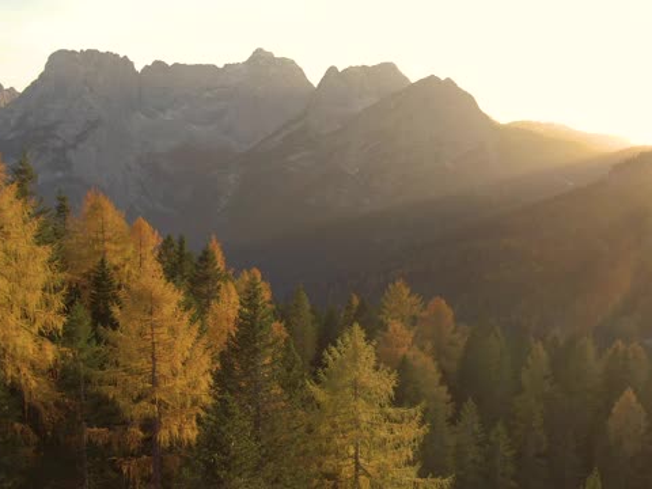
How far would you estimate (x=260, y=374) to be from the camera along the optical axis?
27.8 meters

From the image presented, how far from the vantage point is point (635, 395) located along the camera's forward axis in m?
58.9

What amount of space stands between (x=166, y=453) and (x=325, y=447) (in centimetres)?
799

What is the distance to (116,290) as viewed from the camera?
36.9 m

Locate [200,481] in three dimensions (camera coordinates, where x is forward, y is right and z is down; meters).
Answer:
(21.64, -4.18, 7.90)

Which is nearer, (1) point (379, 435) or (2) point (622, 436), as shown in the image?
(1) point (379, 435)

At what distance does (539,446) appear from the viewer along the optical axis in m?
58.1

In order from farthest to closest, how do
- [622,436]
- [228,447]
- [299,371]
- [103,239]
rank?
1. [622,436]
2. [103,239]
3. [299,371]
4. [228,447]

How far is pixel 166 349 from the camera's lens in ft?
85.4

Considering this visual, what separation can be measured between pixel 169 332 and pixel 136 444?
16.2 feet

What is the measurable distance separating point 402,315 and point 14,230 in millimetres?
48433

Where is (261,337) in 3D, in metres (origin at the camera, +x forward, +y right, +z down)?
(28.08, -2.79, 4.04)

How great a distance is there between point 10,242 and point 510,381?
167ft

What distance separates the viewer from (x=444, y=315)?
71.0 m

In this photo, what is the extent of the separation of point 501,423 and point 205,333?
32.0 m

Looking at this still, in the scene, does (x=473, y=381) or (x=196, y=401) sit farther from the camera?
(x=473, y=381)

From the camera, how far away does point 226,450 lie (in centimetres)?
2153

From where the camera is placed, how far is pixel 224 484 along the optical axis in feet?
70.1

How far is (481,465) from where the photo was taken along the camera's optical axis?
5476 cm

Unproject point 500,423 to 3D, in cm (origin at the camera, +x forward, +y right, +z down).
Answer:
(5514, 1507, 1542)

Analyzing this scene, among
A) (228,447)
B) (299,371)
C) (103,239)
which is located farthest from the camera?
(103,239)

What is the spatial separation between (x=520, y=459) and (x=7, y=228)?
47.0m

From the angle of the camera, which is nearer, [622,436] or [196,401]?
[196,401]
